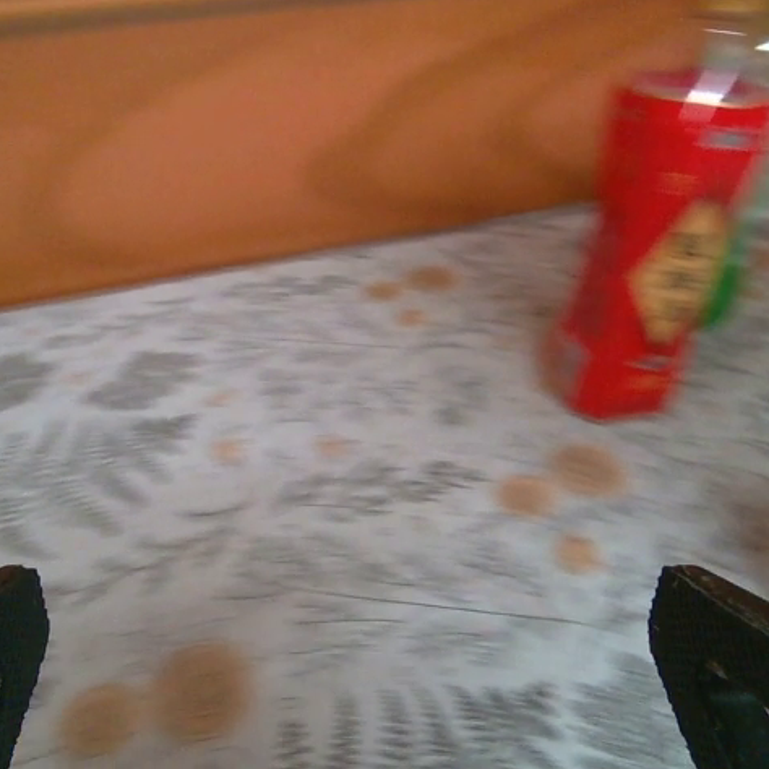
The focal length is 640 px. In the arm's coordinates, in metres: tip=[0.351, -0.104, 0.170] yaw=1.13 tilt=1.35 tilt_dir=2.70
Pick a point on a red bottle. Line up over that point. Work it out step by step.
Red bottle: pixel (659, 252)
Spot straight below the gripper: below the picture
Error right in the picture ≈ 0.143 m
Error up in the picture ≈ 0.206 m
Picture right, in the arm's axes = (cos(yaw), sin(yaw)) = (cos(1.13), sin(1.13)) = (0.427, 0.904)
Picture up, in the arm's axes = (-sin(yaw), cos(yaw)) = (-0.904, 0.427)
Move = error right * picture right + error up * picture up = 0.143 * (0.427, 0.904) + 0.206 * (-0.904, 0.427) = (-0.125, 0.217) m
New position = tip + move = (0.351, -0.104) + (-0.125, 0.217) = (0.226, 0.113) m
Length of the move = sqrt((-0.125)^2 + 0.217^2) = 0.250 m
Lined up to begin with (within 0.02 m)? 0.250 >= 0.02, so no
